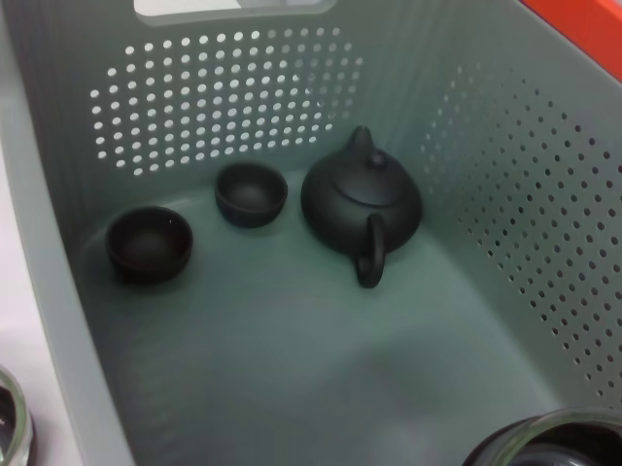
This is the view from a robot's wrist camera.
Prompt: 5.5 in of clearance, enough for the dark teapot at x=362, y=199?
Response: yes

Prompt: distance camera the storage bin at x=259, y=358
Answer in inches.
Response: 13.8 in

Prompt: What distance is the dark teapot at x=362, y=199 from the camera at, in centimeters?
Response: 39.0 cm

